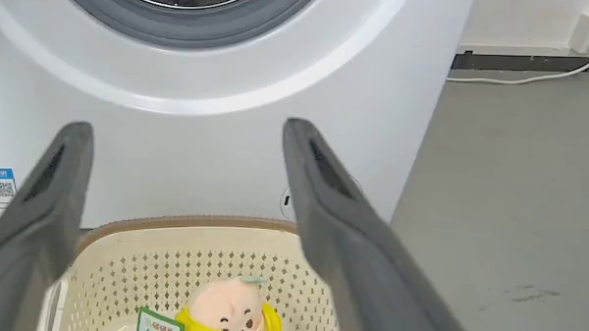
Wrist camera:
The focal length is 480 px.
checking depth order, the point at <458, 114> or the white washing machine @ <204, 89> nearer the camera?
The white washing machine @ <204, 89> is nearer.
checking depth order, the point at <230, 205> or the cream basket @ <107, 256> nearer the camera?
The cream basket @ <107, 256> is nearer.
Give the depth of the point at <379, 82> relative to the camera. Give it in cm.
It's about 57.6 cm away.
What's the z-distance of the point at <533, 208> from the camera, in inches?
About 35.4 in.
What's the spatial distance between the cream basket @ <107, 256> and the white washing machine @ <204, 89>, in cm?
My estimate is 22.0 cm.
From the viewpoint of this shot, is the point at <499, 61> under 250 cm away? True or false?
true
